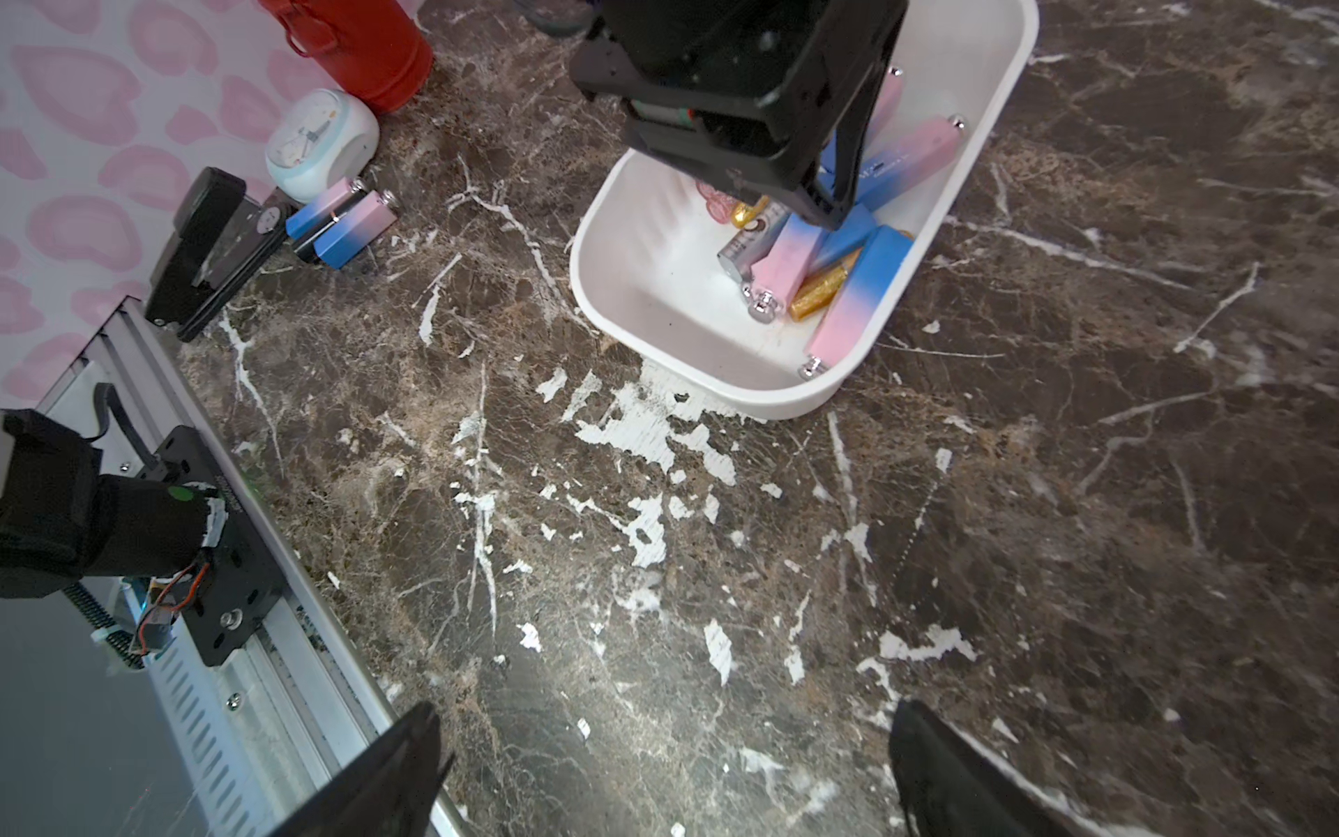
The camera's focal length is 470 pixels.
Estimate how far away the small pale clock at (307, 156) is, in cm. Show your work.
Physical size ≈ 10.3 cm
Opposite edges: (278, 186), (362, 102)
Size in the image = √((362 − 278)² + (186 − 102)²) = 119 px
Depth = focal length × physical size / size in the image = 470 × 10.3 / 119 = 40.7 cm
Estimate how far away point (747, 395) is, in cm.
20.6
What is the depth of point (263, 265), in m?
0.449
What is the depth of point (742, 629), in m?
0.242
